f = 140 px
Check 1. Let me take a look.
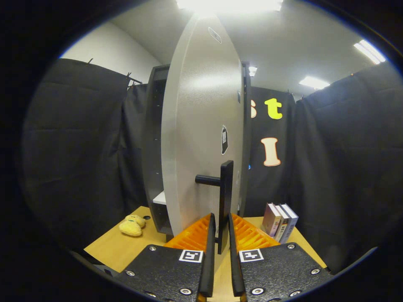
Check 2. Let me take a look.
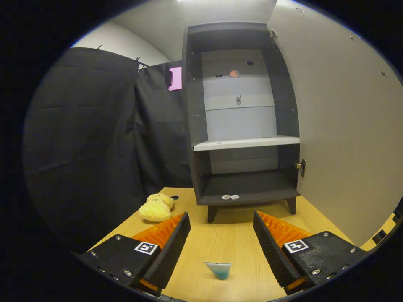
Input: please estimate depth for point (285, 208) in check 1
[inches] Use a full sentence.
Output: In camera coordinates, point (285, 208) in check 1 has a depth of 20.8 in.
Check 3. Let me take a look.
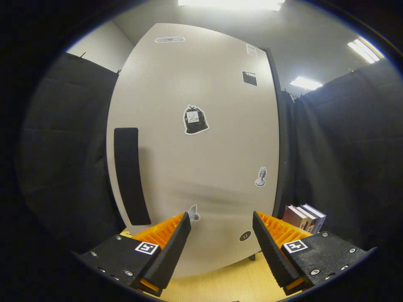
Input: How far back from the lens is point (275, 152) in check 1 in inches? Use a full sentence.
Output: Measured from the camera, point (275, 152) in check 1 is 50.7 in away.
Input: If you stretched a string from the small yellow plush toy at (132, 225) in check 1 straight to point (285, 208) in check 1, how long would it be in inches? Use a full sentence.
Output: A string stretched from the small yellow plush toy at (132, 225) in check 1 to point (285, 208) in check 1 would measure 32.3 in.
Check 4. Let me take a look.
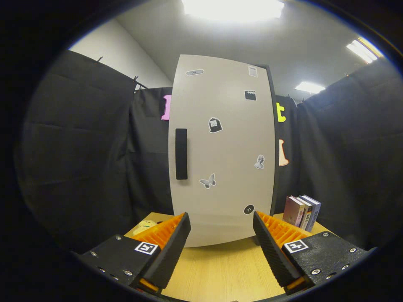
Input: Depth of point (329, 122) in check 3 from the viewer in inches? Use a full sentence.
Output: Point (329, 122) in check 3 is at a depth of 30.3 in.
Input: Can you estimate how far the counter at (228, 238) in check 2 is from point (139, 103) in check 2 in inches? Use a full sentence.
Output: distance from point (139, 103) in check 2 to the counter at (228, 238) in check 2 is roughly 44.9 in
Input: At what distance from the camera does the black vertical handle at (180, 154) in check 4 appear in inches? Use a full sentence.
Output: Looking through the camera, the black vertical handle at (180, 154) in check 4 is about 12.5 in away.
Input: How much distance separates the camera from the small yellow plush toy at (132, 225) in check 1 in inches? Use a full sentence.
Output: Relative to the camera, the small yellow plush toy at (132, 225) in check 1 sits at a depth of 23.1 in.
